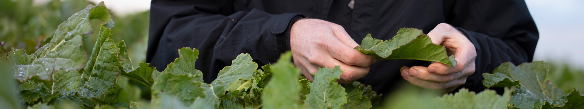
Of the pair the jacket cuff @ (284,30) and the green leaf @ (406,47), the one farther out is the jacket cuff.
